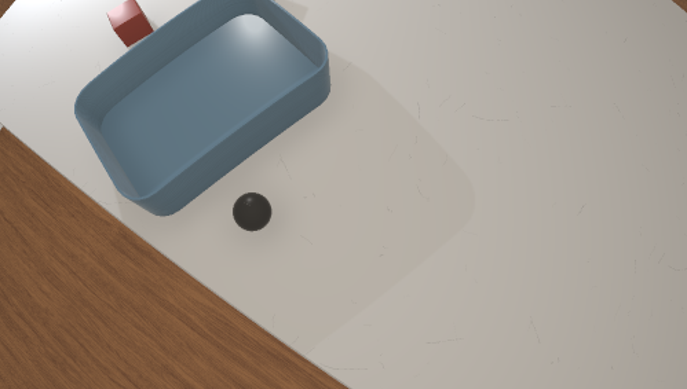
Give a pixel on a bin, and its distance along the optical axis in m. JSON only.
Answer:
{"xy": [201, 96], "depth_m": 0.469}

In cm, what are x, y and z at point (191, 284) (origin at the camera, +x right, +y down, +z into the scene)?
(-51.9, 30.9, 130.4)

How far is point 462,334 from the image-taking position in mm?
389

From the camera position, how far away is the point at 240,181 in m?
0.437

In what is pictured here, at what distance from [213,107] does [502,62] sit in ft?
1.205

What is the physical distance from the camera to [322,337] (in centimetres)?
38.7

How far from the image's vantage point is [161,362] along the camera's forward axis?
121.6cm

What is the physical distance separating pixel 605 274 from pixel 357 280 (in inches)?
11.61

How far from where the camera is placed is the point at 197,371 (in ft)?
3.974

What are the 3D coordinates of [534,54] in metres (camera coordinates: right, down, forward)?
(0.263, -0.190, 0.497)

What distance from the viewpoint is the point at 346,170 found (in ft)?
1.447

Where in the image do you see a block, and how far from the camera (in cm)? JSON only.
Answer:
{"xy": [129, 22], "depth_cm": 47.0}

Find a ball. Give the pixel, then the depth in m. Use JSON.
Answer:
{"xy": [252, 212], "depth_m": 0.386}

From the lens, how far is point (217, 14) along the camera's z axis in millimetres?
482

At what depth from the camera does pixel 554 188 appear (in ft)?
1.438

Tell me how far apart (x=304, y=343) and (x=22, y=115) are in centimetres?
52.8
